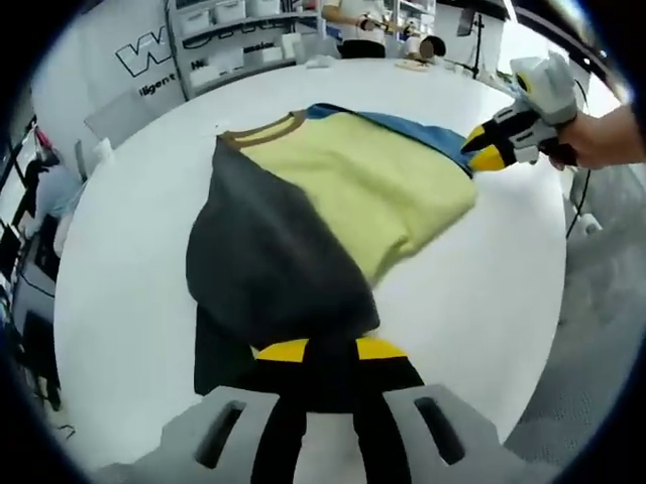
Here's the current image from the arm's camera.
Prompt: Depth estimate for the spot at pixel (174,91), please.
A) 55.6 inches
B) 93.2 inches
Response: A

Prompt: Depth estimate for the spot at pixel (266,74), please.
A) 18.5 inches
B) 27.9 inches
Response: B

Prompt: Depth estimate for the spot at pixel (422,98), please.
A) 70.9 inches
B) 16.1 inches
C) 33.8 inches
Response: B

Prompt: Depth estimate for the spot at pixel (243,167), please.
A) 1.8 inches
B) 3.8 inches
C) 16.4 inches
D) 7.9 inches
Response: D

